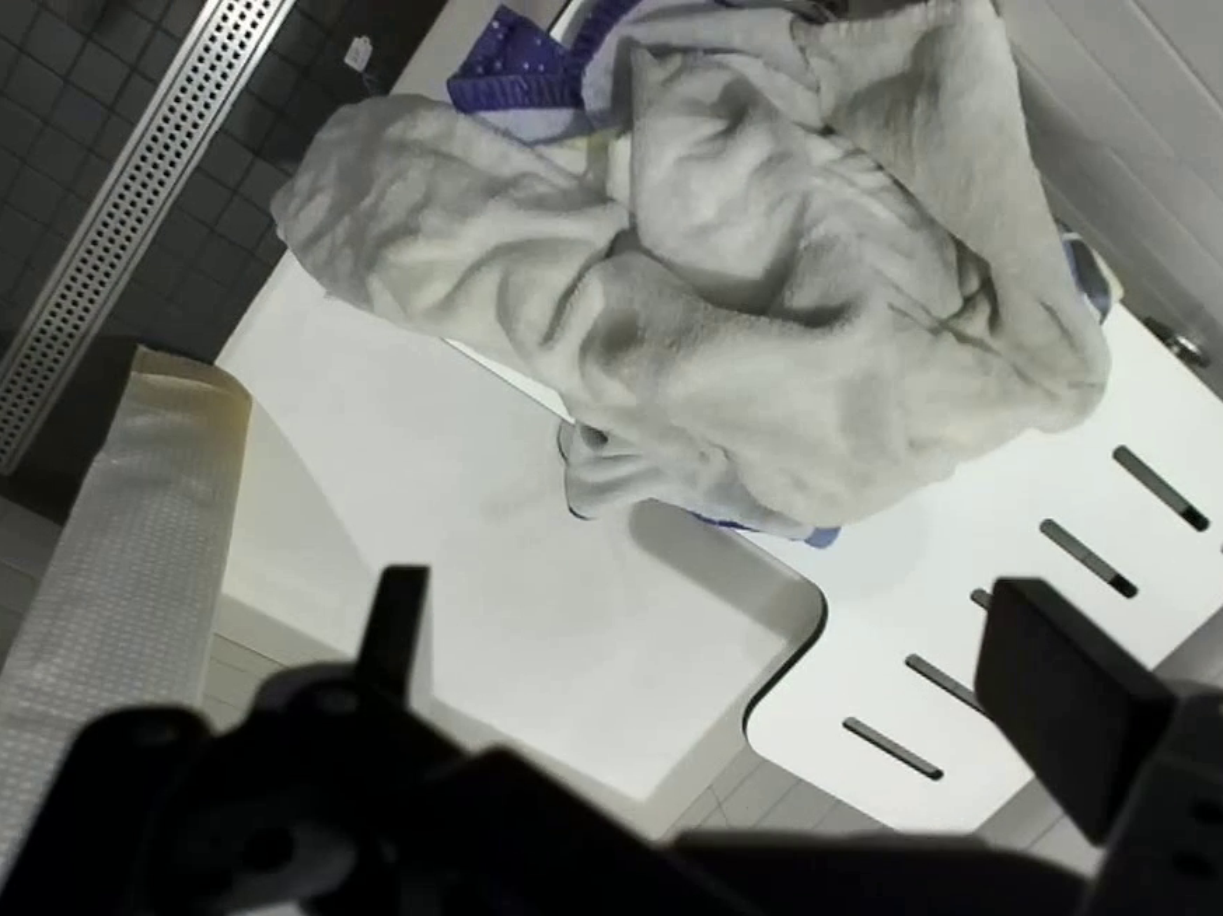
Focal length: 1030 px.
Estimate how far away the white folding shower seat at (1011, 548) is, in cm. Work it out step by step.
True span ≈ 53.8 cm
Edge pixels: (770, 758), (1202, 384)
Span in pixels = √((1202 - 770)² + (758 - 384)²) = 571 px
Depth = focal length × true span / span in pixels = 1030 × 53.8 / 571 = 97.0 cm
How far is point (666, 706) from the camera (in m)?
1.617
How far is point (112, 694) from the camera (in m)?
0.691
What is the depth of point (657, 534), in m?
1.491
